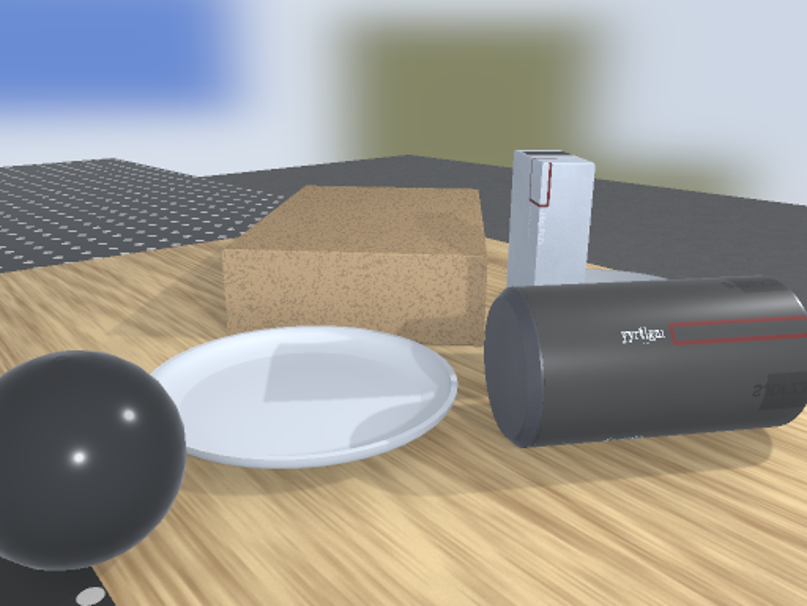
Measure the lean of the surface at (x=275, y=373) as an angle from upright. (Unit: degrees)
90°.
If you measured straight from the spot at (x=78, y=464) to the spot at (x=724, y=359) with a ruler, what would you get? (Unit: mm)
228 mm.
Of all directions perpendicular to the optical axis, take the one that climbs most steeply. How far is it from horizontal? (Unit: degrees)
72°.
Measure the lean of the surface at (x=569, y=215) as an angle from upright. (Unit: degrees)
0°.
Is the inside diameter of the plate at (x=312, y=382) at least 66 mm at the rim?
Yes.
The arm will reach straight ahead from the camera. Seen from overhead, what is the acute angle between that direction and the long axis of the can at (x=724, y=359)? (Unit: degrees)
80°.
